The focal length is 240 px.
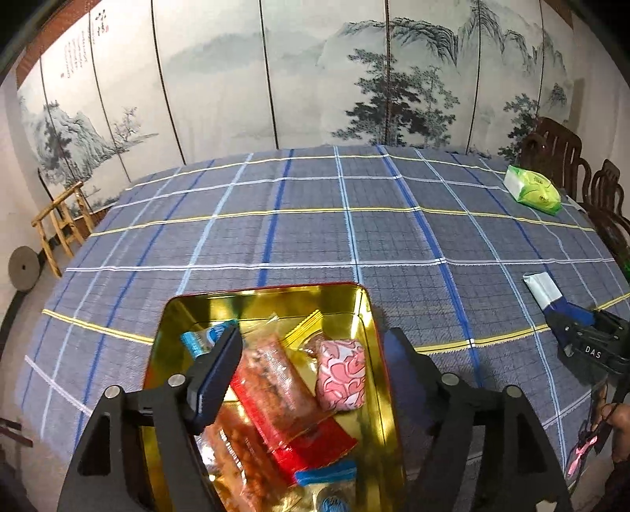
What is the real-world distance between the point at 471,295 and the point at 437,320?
5.9 centimetres

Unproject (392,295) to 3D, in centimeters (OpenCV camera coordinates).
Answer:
(8.2, 2.9, 24.1)

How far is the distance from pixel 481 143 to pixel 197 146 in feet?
4.872

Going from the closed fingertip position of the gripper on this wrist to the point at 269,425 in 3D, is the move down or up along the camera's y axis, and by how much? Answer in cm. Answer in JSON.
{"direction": "down", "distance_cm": 7.6}

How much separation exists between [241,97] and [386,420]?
115.2 cm

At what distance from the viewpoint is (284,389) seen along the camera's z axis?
15.2 cm

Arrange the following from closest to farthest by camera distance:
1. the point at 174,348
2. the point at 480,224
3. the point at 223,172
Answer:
the point at 174,348 → the point at 480,224 → the point at 223,172

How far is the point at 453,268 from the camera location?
258 millimetres

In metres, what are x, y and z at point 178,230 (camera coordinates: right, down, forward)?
(-0.218, -0.060, 0.346)

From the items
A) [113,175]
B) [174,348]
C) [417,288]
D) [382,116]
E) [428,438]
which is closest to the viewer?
[428,438]

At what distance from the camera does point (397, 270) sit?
26.3cm

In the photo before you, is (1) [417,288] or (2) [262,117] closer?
(1) [417,288]

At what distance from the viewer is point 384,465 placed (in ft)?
0.428

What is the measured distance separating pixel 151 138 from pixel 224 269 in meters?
1.199

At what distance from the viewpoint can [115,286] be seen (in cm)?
27.2

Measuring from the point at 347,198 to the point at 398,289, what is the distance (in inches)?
7.32

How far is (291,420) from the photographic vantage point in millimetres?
138

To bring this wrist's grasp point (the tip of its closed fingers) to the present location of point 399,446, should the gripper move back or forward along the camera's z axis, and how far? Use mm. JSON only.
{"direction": "back", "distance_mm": 24}

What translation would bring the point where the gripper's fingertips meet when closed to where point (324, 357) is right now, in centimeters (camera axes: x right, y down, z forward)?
(0.8, 2.5, 2.4)

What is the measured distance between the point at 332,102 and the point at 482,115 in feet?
2.621

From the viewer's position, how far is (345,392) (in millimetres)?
149

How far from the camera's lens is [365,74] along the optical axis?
0.746 meters

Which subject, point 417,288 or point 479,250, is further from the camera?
point 479,250

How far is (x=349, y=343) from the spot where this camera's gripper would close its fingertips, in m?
0.044

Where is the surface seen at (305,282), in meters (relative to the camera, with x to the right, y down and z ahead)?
(-0.009, 0.016, 0.259)

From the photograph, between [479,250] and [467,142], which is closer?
[479,250]

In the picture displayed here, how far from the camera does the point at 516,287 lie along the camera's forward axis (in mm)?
229
